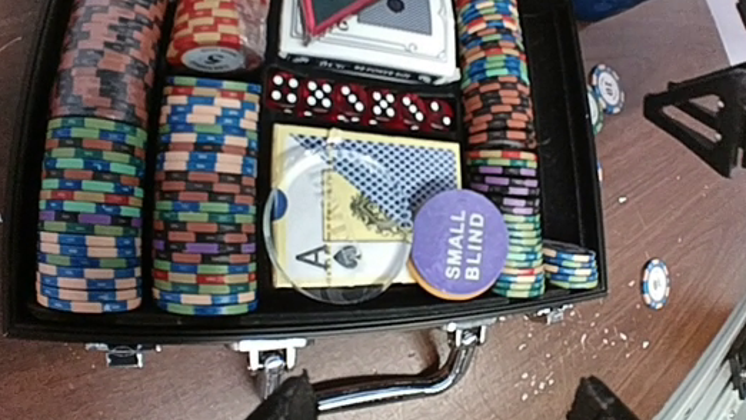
- If a laser pointer held at the purple disc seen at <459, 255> put its dot on the blue-white poker chip seen at <656, 276>, in which direction across the image was it shining, left or right?
- Right.
- In the OpenGL convention, where the camera looks down the negative z axis, which object has the more negative z value, the blue-white poker chip seen at <656, 276> or the purple disc?
- The blue-white poker chip.
- If you ran a tape measure from the lens to each object, which of the blue-white poker chip seen at <656, 276> or the purple disc would give the larger reading?
- The blue-white poker chip.
- If the purple disc were turned to face away from the blue-white poker chip seen at <656, 276>, which way would it face in the image, right or left?
- Left.
